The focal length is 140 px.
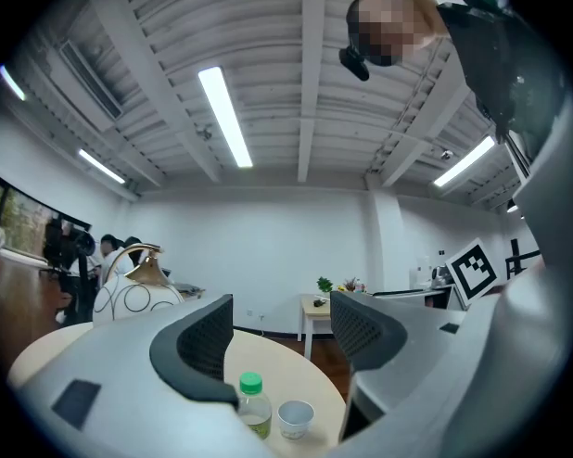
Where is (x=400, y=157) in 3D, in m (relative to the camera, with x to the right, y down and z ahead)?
(1.824, -1.135, 1.731)

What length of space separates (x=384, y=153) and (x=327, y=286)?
241.2cm

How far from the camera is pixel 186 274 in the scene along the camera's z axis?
2.217 metres

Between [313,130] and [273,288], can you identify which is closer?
[313,130]

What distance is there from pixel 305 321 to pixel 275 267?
38.82 inches

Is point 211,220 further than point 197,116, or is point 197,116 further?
point 211,220

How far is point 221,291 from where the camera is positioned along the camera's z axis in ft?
7.050

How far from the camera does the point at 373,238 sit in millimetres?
2316

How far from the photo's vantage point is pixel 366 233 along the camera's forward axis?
2366mm

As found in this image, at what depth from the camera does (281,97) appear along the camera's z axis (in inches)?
50.60

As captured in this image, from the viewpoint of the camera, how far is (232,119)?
105.0 cm

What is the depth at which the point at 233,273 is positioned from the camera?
2227mm

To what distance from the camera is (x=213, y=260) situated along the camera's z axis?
7.499ft

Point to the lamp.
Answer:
[130, 288]

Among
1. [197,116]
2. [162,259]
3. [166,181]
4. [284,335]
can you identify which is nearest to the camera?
[197,116]

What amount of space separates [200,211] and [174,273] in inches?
52.45

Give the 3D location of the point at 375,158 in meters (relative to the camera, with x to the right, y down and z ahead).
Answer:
(1.619, -1.268, 2.114)

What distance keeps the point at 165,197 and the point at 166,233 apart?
36.91 inches
